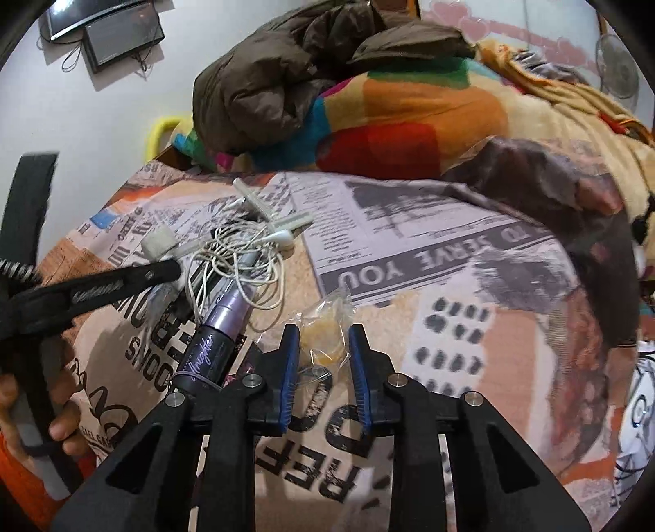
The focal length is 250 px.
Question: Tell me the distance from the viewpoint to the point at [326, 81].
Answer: About 31.7 centimetres.

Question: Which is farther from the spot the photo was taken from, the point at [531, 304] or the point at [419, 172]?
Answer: The point at [419, 172].

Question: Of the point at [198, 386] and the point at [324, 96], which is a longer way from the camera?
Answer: The point at [324, 96].

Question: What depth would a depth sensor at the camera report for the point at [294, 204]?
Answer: About 23.6 centimetres.

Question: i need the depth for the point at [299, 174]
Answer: About 27.5 centimetres.

